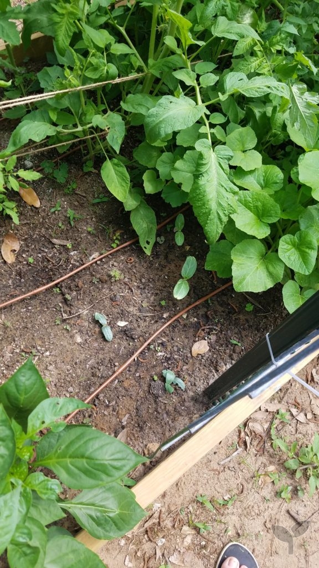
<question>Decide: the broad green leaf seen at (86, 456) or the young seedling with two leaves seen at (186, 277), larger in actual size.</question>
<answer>The broad green leaf</answer>
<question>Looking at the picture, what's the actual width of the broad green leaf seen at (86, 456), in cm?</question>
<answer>6.9cm</answer>
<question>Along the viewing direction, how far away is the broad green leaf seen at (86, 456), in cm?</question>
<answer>61.2cm</answer>
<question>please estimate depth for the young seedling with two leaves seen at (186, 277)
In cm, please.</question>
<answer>92.4cm</answer>
